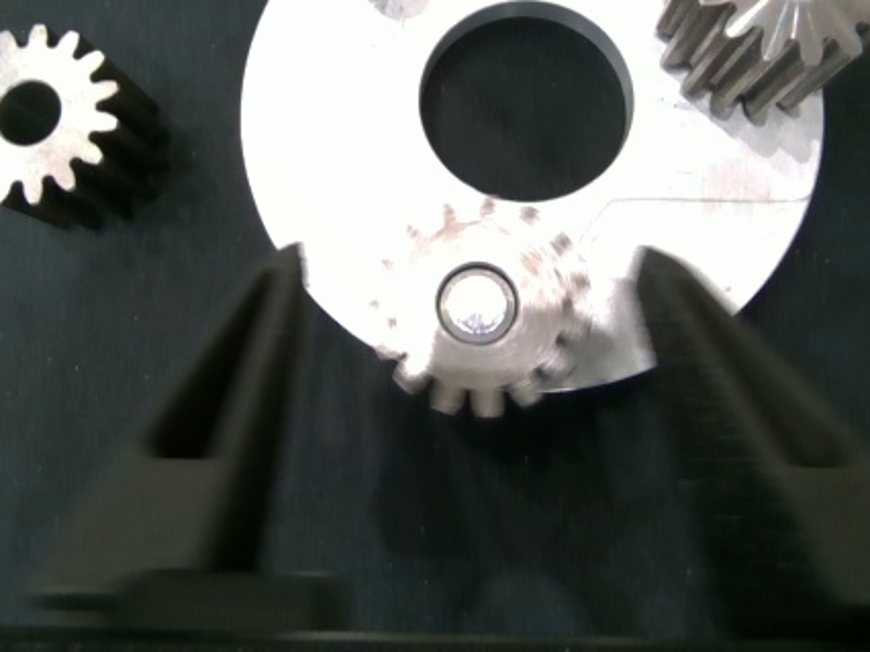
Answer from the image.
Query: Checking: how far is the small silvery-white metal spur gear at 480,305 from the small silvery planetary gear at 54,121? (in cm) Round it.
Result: Roughly 11 centimetres.
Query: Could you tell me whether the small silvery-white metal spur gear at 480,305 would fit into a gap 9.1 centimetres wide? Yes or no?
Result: Yes.
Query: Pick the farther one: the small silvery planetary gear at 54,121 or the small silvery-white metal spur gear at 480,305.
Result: The small silvery planetary gear.
